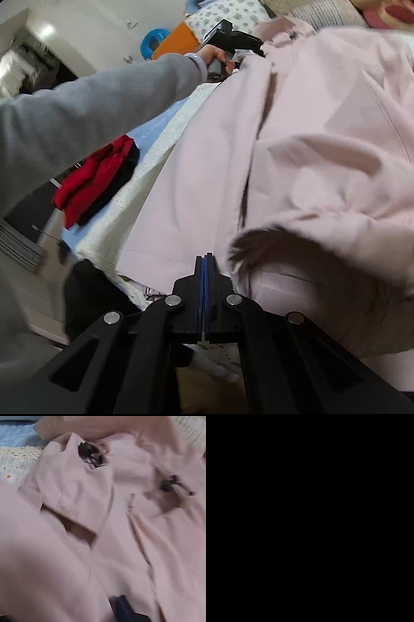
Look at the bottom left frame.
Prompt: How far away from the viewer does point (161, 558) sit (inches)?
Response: Its depth is about 5.7 in.

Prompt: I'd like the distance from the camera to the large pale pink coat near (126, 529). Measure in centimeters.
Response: Approximately 14.7 cm.

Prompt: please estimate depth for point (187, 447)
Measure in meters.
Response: Looks like 0.223 m.

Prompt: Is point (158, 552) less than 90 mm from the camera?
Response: no

